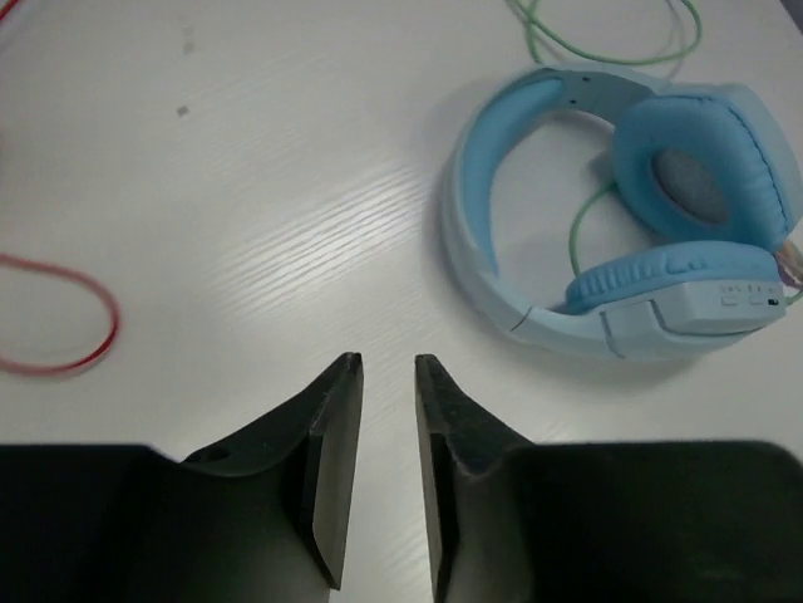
[request] Hey, is the padded earcup at (656, 269) within 10 centimeters of your fingertips right now? (yes/no)
[reply] No
[request] How far must you still advance to be level with the headphones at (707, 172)? Answer in cm.
[reply] 15.9 centimeters
[request] Should the hand be moved left or right to match up with the headphones?
[reply] Right
